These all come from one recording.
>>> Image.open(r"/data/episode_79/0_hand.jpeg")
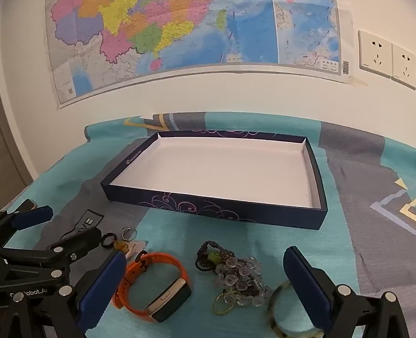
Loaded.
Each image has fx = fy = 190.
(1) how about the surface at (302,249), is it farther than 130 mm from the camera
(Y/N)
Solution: Y.
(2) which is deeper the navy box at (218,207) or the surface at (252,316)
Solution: The navy box at (218,207).
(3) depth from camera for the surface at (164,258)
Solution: Approximately 164 mm.
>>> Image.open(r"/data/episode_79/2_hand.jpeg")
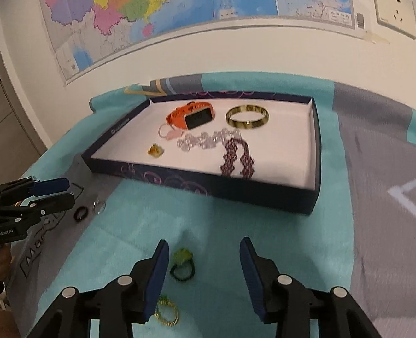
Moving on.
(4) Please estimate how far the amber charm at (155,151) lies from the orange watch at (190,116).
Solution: Approximately 71 mm.
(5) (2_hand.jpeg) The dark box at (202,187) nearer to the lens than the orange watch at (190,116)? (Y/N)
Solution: Y.
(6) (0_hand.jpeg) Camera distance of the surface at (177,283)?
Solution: Approximately 130 mm.
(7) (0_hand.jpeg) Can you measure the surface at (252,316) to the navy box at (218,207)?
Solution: Approximately 119 mm.
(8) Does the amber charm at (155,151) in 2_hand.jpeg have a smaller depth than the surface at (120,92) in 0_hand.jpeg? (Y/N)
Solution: Y.
